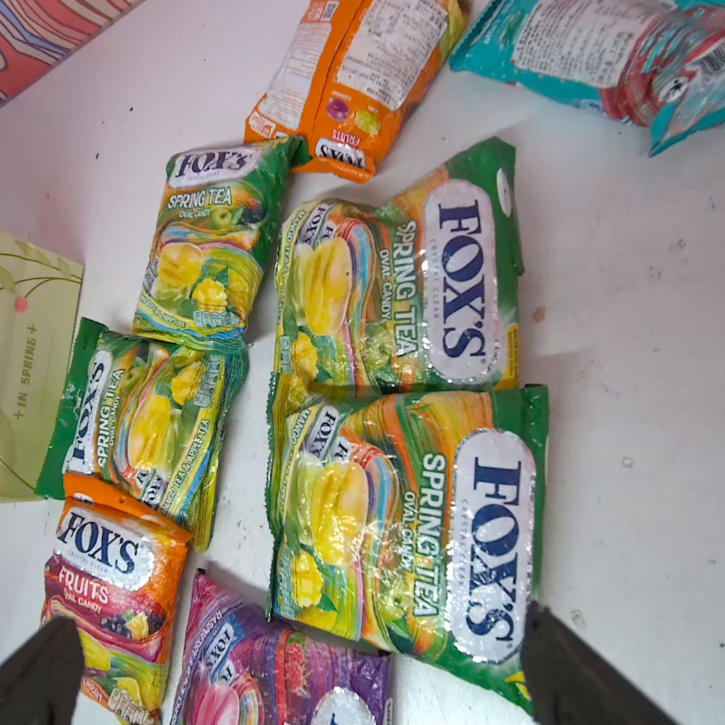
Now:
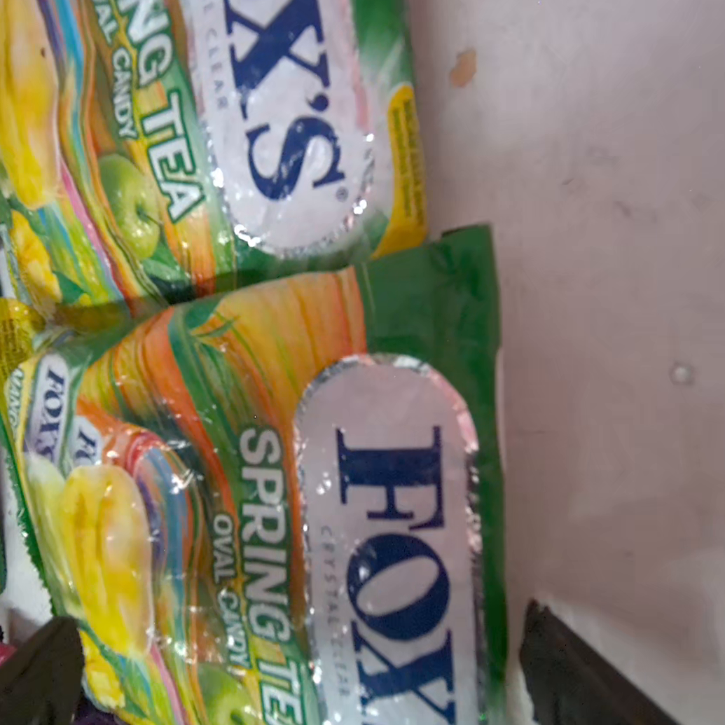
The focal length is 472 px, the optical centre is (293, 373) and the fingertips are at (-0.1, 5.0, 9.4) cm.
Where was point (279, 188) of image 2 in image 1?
[454, 353]
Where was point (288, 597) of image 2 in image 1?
[440, 532]
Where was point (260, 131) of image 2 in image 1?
[450, 330]
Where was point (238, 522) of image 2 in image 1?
[418, 496]
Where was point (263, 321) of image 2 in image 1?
[445, 407]
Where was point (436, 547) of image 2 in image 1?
[514, 513]
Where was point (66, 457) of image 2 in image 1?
[328, 455]
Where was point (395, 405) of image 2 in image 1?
[503, 450]
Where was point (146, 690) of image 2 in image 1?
[342, 588]
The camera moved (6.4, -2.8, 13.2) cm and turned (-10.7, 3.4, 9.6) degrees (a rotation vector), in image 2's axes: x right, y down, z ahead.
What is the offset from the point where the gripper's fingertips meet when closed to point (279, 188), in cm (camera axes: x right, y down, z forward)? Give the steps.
Same point in image 1: (454, 353)
Lens distortion: small
With the camera's turn undone = (454, 353) rotated by (10.7, -3.4, -9.6) degrees = (415, 240)
Parallax in x = 415 − 279 = 136 px
Pixels from centre = 415 − 293 = 122 px
Depth = (focal length × move right − pixels from centre × move ahead) ÷ parallax = (472 × 6.4 − 122 × 13.2) ÷ 136 = (3020.8 − 1610.4) ÷ 136 = 1410.4 ÷ 136 = 10.4 cm
Right of the camera ≈ -0.3 cm
Down from the camera ≈ -3.8 cm
From the fingertips = (right, down, depth) − fingertips = (-0.3, -3.8, 10.4) − (-0.1, 5.0, 9.4) = (-0.2, -8.8, 1.0) cm
Between the fingers? no
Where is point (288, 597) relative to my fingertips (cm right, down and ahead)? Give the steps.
Same point in image 1: (440, 532)
Lens distortion: small
With the camera's turn undone = (440, 532) rotated by (10.7, -3.4, -9.6) degrees = (421, 415)
Parallax in y = 415 − 597 = -182 px
Pixels from centre = 415 − 373 = 42 px
Depth = (focal length × move down − pixels from centre × move ahead) ÷ parallax = (472 × (-2.8) − 42 × 13.2) ÷ (-182) = (-1321.6 − 554.4) ÷ (-182) = -1876 ÷ (-182) = 10.3 cm
Right of the camera ≈ -0.1 cm
Down from the camera ≈ 4.6 cm
From the fingertips = (right, down, depth) − fingertips = (-0.1, 4.6, 10.3) − (-0.1, 5.0, 9.4) = (0.0, -0.4, 0.9) cm
Between the fingers? maybe
